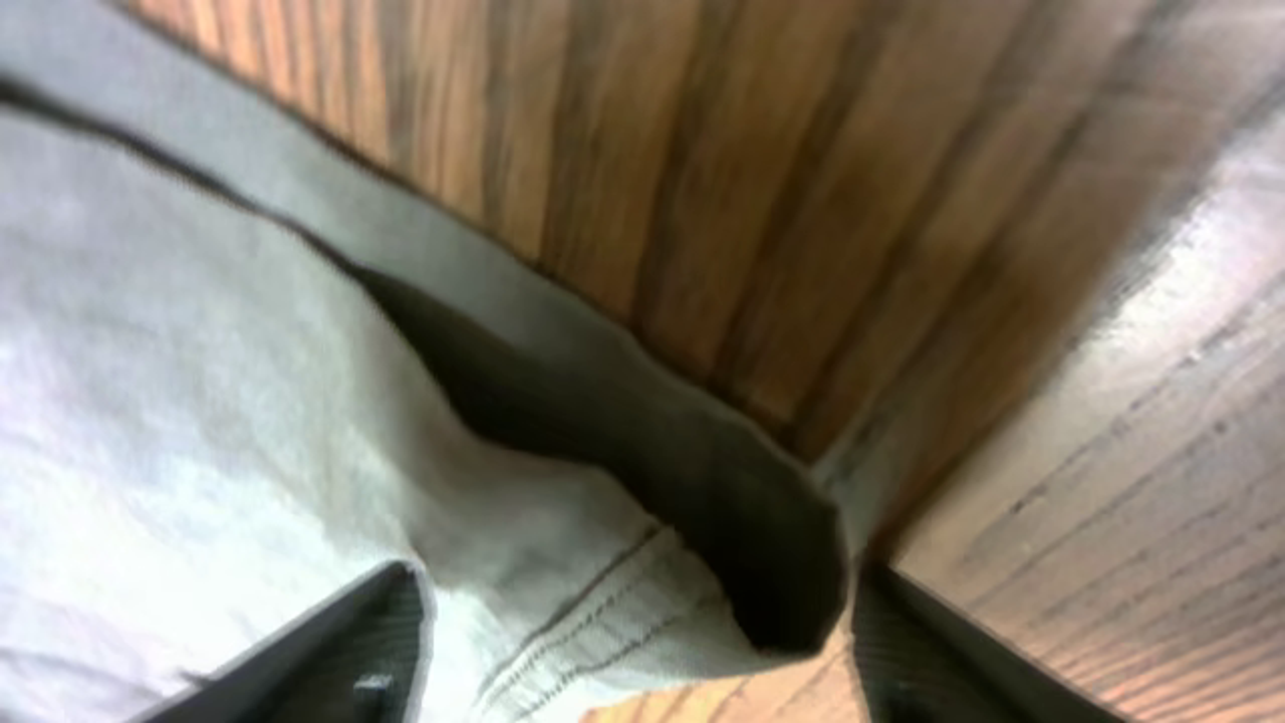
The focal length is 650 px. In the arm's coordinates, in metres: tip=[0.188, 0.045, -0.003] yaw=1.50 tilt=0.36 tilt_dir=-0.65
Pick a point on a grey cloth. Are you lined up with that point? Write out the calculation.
Grey cloth: pixel (247, 300)
Going straight down, the gripper lands at: (635, 598)
Error right in the image ≈ -0.049 m
Error up in the image ≈ 0.043 m
Image right, in the arm's axes = (cos(yaw), sin(yaw)) = (cos(1.50), sin(1.50)) = (0.071, 0.997)
Image up, in the arm's axes = (-sin(yaw), cos(yaw)) = (-0.997, 0.071)
Move = error right · image right + error up · image up = -0.049 · (0.071, 0.997) + 0.043 · (-0.997, 0.071) = (-0.046, -0.046) m
New position = tip + move = (0.188, 0.045) + (-0.046, -0.046) = (0.142, -0.001) m
Length of the move = √((-0.046)² + (-0.046)²) = 0.065 m
Lined up (within 0.02 m)? 0.065 ≥ 0.02, so no
